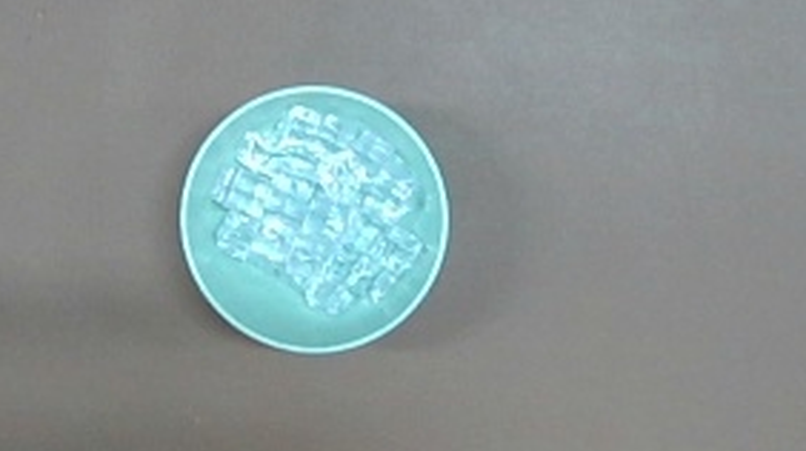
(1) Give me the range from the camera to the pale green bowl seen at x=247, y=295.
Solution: about 58.0 cm
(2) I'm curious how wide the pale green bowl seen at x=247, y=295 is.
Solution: about 13.6 cm
